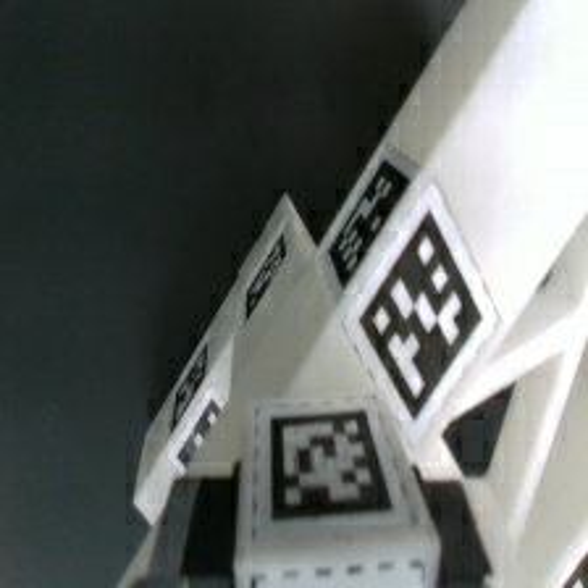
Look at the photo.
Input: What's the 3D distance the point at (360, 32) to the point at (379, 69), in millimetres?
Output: 12 millimetres
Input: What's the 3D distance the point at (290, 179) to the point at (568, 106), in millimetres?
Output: 115 millimetres
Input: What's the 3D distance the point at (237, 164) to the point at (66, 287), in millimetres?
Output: 81 millimetres
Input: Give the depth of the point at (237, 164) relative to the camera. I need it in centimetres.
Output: 18 centimetres
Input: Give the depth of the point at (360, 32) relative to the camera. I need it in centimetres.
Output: 18 centimetres
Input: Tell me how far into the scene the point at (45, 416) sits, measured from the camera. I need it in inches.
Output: 8 inches
